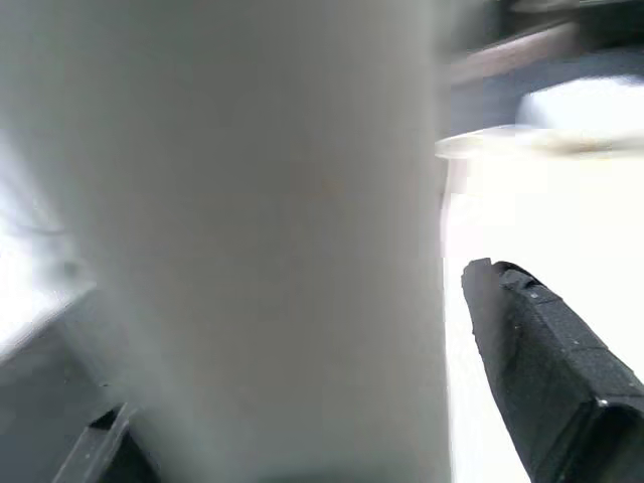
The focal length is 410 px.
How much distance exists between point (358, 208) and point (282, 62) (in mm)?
14

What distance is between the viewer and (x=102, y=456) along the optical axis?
0.063 m

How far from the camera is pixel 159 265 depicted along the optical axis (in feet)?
0.140

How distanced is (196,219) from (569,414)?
0.060 meters

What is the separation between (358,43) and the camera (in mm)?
32

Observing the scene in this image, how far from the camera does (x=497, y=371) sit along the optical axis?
0.078 meters

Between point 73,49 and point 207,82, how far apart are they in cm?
1.2

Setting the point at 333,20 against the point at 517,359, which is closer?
the point at 333,20

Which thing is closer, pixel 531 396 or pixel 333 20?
pixel 333 20

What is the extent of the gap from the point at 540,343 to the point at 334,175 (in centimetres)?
5.0

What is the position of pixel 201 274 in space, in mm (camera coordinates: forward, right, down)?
(41, -12, 4)

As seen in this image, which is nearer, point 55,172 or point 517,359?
point 55,172

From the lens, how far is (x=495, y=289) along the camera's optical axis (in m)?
0.079

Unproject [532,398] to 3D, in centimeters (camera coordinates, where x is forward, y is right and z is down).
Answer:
(6.8, 3.6, 2.7)

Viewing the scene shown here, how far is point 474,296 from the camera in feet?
0.281

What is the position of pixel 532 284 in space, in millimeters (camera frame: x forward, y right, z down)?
(78, 40, 9)

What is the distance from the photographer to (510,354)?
7.4 centimetres

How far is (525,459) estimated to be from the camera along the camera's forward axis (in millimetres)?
67

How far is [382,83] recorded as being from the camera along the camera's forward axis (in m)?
0.034
